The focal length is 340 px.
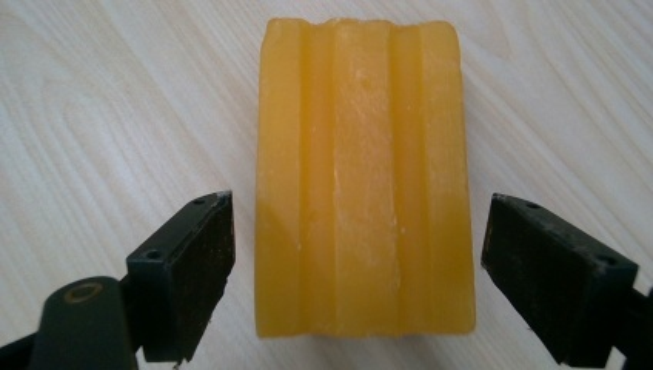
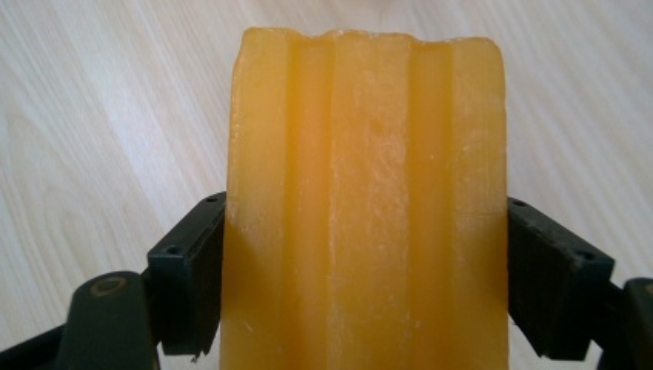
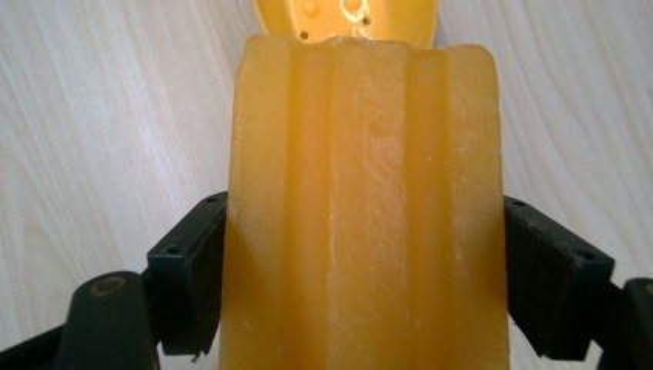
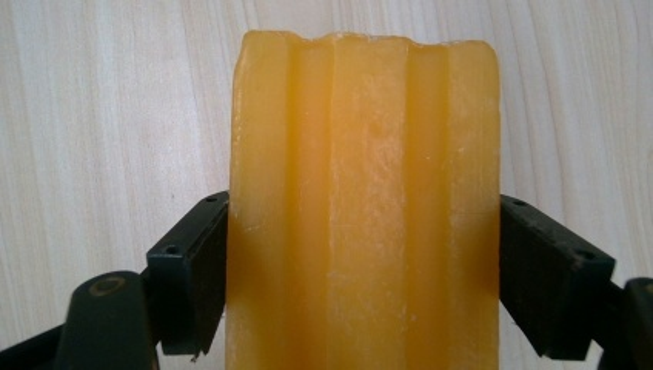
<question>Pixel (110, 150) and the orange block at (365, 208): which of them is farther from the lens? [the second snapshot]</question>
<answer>pixel (110, 150)</answer>
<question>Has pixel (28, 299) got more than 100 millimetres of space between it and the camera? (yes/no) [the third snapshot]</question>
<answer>yes</answer>
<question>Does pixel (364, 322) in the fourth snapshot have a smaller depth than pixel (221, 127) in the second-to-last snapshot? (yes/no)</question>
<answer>yes</answer>
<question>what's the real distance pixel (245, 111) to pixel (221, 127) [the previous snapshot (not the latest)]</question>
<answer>113 millimetres</answer>
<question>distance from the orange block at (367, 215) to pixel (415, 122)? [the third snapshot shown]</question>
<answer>24 millimetres</answer>
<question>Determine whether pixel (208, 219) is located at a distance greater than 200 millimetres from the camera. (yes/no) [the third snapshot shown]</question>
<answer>no</answer>
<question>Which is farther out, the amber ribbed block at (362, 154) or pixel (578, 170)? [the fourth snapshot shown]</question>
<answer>pixel (578, 170)</answer>
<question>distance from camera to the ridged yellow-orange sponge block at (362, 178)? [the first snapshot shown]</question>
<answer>111 millimetres</answer>
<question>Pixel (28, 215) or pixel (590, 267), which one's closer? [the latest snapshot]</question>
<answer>pixel (590, 267)</answer>
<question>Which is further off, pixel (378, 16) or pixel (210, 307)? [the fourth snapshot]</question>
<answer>pixel (378, 16)</answer>
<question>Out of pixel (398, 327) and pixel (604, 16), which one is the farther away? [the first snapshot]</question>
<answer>pixel (604, 16)</answer>
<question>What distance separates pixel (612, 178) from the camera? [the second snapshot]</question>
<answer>168 millimetres</answer>
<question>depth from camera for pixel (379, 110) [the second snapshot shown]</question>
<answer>76 millimetres</answer>
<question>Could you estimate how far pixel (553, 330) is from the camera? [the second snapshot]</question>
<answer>66 millimetres</answer>
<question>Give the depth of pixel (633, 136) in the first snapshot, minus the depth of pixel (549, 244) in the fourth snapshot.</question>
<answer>79 millimetres</answer>
